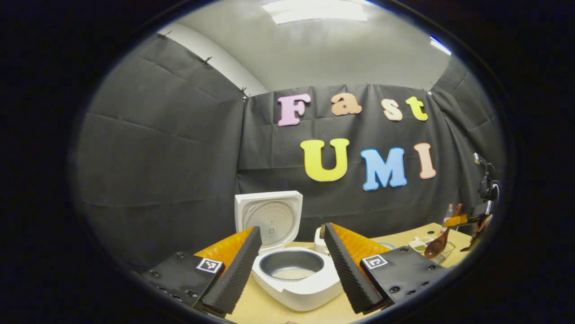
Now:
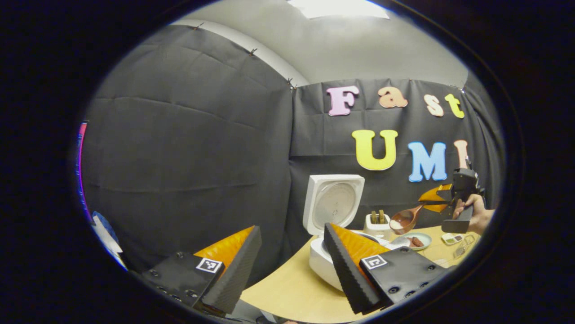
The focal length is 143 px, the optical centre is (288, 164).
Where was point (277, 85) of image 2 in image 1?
[228, 96]
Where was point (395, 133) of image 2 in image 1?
[346, 141]
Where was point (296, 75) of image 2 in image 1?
[254, 83]
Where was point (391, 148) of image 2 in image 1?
[342, 157]
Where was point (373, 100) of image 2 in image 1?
[325, 107]
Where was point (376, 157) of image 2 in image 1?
[325, 168]
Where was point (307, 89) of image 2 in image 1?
[259, 98]
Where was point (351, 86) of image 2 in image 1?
[303, 94]
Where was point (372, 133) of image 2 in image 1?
[321, 143]
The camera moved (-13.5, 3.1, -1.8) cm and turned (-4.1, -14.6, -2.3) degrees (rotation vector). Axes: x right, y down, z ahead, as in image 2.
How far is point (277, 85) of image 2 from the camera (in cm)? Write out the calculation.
Match in image 1: (228, 96)
Lens distortion: too large to triangulate
Depth: about 118.1 cm
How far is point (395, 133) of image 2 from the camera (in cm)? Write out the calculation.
Match in image 1: (346, 141)
Lens distortion: too large to triangulate
Depth: about 84.1 cm
